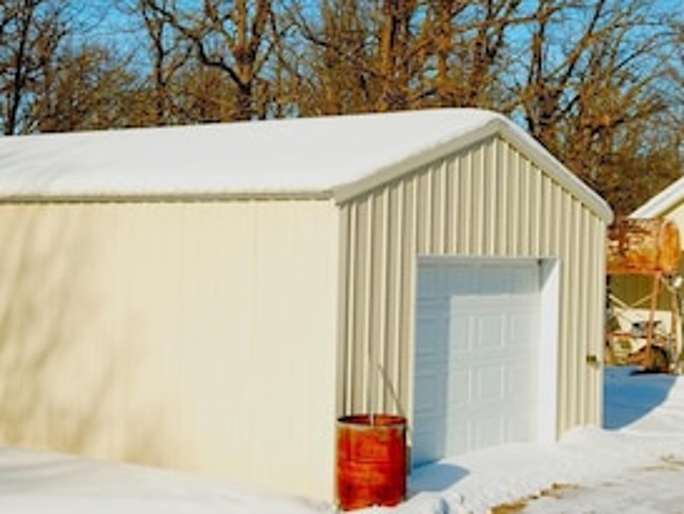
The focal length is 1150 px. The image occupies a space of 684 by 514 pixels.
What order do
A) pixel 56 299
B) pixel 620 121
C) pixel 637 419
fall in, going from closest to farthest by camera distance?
pixel 56 299 → pixel 637 419 → pixel 620 121

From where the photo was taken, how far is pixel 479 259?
10565 mm

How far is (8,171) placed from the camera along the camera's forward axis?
11520 millimetres

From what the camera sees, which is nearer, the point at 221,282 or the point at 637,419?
the point at 221,282

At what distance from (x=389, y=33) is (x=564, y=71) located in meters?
4.81

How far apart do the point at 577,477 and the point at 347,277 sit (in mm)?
3349

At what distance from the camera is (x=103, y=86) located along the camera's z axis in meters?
28.2

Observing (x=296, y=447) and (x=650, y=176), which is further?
(x=650, y=176)

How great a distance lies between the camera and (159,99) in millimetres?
25992

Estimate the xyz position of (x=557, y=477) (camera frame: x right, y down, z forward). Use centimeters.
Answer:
(197, 202, 1037)

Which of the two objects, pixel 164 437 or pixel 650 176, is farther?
pixel 650 176

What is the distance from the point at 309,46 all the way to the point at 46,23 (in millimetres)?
5998

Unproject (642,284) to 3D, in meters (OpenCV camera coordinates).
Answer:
(5.37, 0.49, 20.28)

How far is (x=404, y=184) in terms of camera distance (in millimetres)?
9360

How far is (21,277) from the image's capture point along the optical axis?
428 inches

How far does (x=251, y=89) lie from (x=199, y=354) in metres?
15.8

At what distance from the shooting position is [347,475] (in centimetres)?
849

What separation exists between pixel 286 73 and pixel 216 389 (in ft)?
58.9

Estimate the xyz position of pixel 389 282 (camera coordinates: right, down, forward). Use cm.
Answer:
(39, 20, 924)

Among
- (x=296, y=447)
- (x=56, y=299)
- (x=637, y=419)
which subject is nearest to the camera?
(x=296, y=447)

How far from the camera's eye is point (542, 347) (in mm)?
11594

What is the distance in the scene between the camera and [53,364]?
10532mm

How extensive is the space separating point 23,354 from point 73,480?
2105 millimetres
